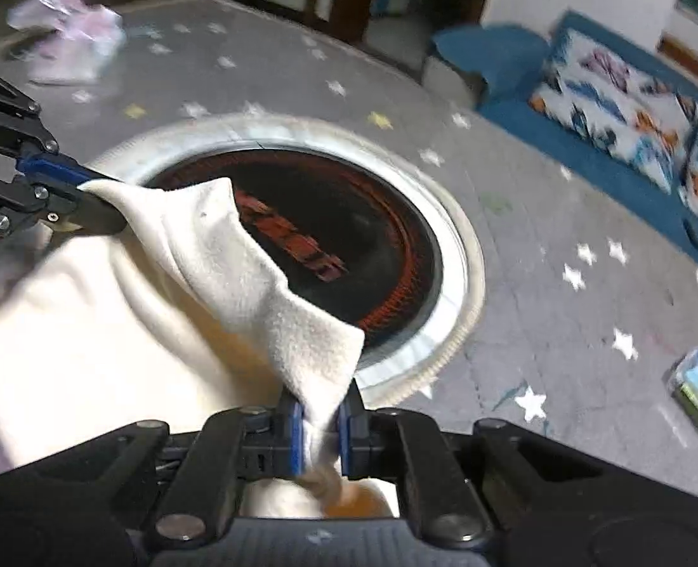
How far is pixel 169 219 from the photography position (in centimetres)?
17.1

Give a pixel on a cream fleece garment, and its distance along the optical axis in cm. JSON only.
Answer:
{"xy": [141, 319], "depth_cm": 19.4}

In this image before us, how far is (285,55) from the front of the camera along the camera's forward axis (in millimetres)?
558

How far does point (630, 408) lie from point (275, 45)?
58.2 cm

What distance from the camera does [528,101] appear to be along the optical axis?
4.899 ft

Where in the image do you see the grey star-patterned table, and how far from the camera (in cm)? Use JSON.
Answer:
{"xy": [560, 217], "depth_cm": 42.6}

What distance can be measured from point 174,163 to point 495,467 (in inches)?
14.20

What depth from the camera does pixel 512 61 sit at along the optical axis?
4.273 feet

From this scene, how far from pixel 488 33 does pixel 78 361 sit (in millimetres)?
1561

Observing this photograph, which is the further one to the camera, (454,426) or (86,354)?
(454,426)

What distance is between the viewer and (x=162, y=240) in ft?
0.551

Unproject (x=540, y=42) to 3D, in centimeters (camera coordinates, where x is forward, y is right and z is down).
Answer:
(149.0, 72.4, -88.5)

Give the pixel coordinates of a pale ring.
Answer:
[332, 230]

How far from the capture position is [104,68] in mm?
458

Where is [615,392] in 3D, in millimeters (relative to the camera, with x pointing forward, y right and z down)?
(292, 190, 78)

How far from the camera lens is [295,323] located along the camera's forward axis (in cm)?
13.0

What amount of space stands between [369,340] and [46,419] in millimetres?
187

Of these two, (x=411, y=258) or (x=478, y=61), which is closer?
(x=411, y=258)

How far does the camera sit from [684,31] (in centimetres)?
154.5

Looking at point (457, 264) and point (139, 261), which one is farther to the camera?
point (457, 264)
